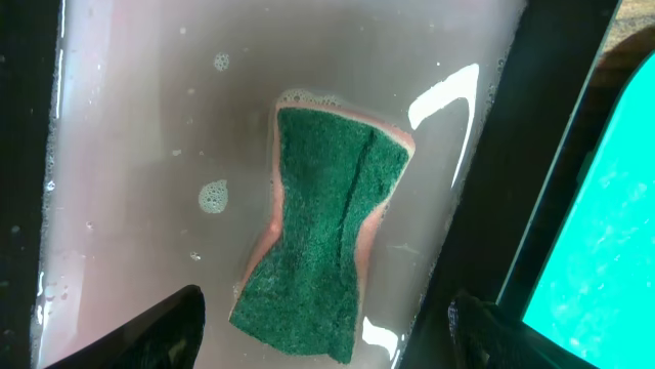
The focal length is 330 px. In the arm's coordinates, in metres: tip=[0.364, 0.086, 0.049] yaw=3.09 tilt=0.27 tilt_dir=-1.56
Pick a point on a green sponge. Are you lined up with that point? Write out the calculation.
Green sponge: pixel (328, 226)
Going straight down, the gripper lands at: (327, 248)
Error right in the image ≈ 0.000 m
Error up in the image ≈ 0.009 m
Image right, in the arm's axes = (cos(yaw), sin(yaw)) = (cos(3.09), sin(3.09)) = (-0.999, 0.052)
Image up, in the arm's axes = (-sin(yaw), cos(yaw)) = (-0.052, -0.999)
Move = error right × image right + error up × image up = 0.000 × (-0.999, 0.052) + 0.009 × (-0.052, -0.999) = (0.000, -0.009) m
Target = tip + move = (0.364, 0.086) + (0.000, -0.009) = (0.364, 0.077) m
Distance to move = √(0.000² + (-0.009)²) = 0.009 m
Lined up (within 0.02 m)? 0.009 < 0.02, so yes
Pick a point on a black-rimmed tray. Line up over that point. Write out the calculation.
Black-rimmed tray: pixel (532, 154)
Going straight down, the gripper lands at: (327, 248)
Error right in the image ≈ 0.065 m
Error up in the image ≈ 0.041 m
Image right, in the arm's axes = (cos(yaw), sin(yaw)) = (cos(3.09), sin(3.09)) = (-0.999, 0.052)
Image up, in the arm's axes = (-sin(yaw), cos(yaw)) = (-0.052, -0.999)
Move = error right × image right + error up × image up = 0.065 × (-0.999, 0.052) + 0.041 × (-0.052, -0.999) = (-0.067, -0.038) m
Target = tip + move = (0.364, 0.086) + (-0.067, -0.038) = (0.297, 0.048) m
Distance to move = √((-0.067)² + (-0.038)²) = 0.077 m
Already lined up (within 0.02 m)? 0.077 ≥ 0.02, so no
